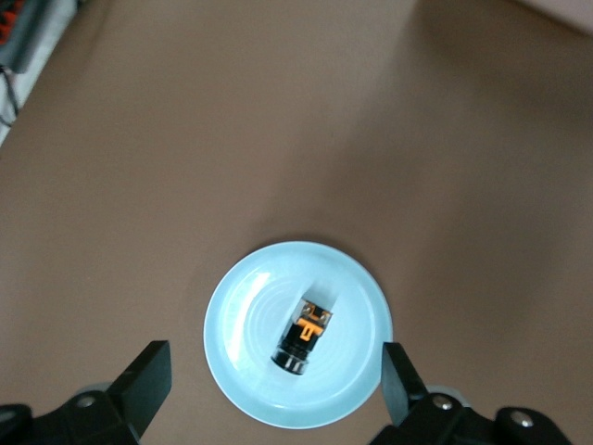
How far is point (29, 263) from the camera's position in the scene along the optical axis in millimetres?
375

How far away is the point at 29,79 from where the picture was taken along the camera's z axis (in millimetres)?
381

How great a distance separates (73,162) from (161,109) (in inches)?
4.27

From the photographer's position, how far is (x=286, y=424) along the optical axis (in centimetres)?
35.6

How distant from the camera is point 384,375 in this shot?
0.15m

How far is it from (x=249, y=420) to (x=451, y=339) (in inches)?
8.93

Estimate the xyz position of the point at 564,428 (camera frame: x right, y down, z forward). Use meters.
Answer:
(0.275, 0.209, 0.370)

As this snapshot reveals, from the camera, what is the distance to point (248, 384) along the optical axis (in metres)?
0.36

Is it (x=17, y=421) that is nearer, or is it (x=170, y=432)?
(x=17, y=421)

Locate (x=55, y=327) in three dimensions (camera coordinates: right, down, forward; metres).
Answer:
(-0.257, 0.107, 0.375)

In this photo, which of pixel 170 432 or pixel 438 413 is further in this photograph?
pixel 170 432

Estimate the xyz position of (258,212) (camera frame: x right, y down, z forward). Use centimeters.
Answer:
(-4.3, -1.4, 37.4)

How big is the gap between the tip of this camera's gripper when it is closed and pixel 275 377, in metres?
0.22

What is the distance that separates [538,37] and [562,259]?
0.763ft

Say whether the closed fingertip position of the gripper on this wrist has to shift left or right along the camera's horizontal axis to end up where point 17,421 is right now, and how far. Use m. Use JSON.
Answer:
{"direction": "left", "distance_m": 0.066}

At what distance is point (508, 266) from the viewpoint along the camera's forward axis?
37.1 centimetres

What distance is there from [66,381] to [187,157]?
26.8cm

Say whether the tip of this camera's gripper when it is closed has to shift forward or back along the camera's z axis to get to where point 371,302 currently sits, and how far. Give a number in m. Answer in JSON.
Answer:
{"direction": "forward", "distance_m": 0.199}

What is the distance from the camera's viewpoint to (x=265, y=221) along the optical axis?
0.37m

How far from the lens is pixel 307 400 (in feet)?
1.20

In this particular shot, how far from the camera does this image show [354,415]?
373 millimetres

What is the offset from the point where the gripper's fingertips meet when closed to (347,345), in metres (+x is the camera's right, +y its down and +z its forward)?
(0.060, 0.060, 0.204)

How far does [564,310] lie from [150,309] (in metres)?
0.43

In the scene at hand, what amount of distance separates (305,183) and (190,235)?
131 millimetres
